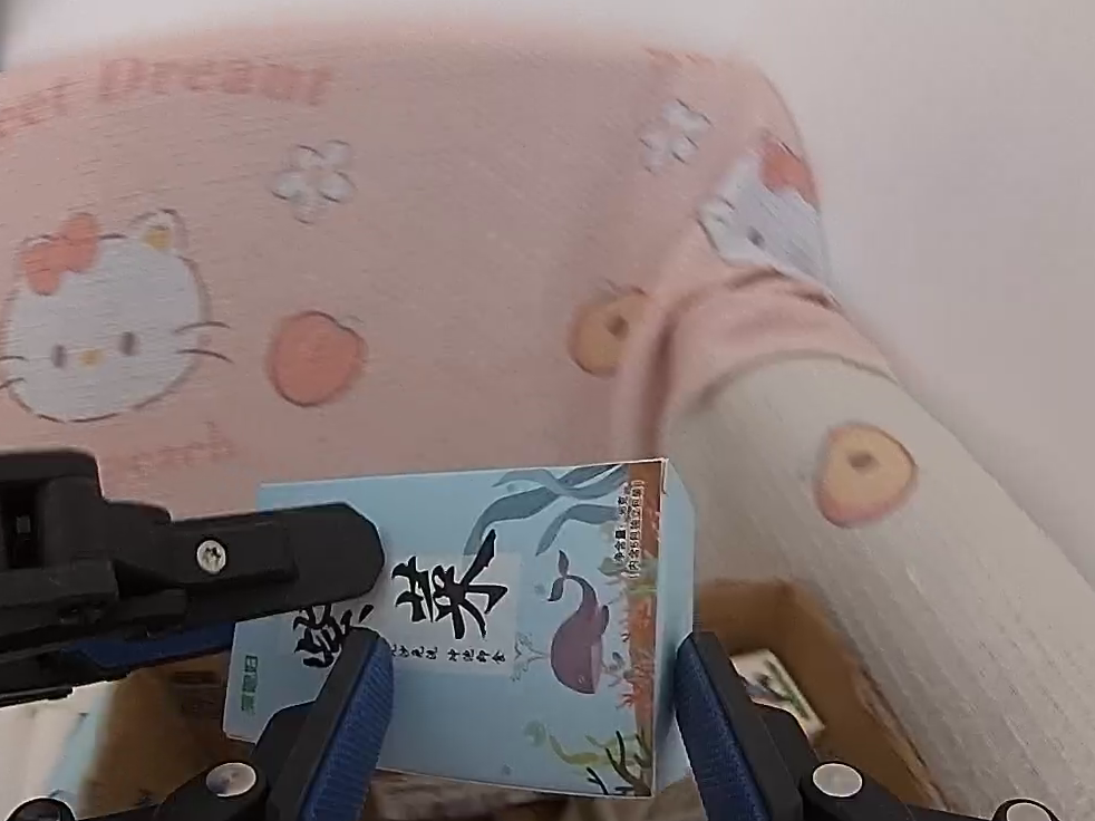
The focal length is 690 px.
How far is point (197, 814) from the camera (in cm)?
6.7
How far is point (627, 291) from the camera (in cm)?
49.7
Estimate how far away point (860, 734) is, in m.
0.260
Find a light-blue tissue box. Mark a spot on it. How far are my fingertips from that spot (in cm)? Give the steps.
Where the fingertips would meet: at (536, 651), depth ~ 12.9 cm
Light-blue tissue box: at (532, 607), depth ~ 12.7 cm
Ahead = object depth - fingertip depth = 12.7 - 12.9 = -0.2 cm
Right of the fingertips ~ -0.1 cm
Down from the fingertips ~ -0.9 cm
Straight-line distance = sqrt(ahead**2 + right**2 + down**2) = sqrt((-0.2)**2 + (-0.1)**2 + (-0.9)**2) = 0.9 cm
